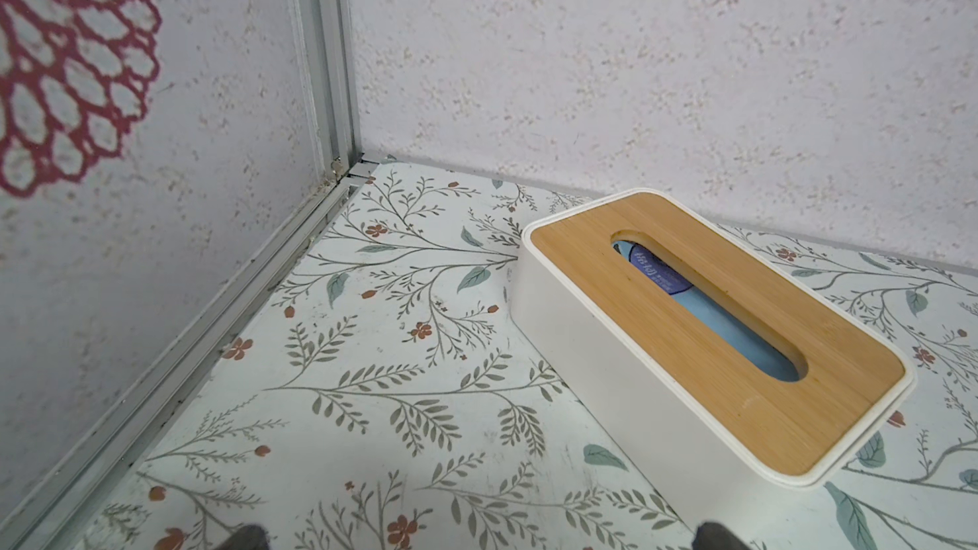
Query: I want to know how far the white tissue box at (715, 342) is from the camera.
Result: Approximately 19.9 cm.
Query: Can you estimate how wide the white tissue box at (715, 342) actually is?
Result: Approximately 12.3 cm.
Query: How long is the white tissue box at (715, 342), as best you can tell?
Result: Approximately 17.2 cm.
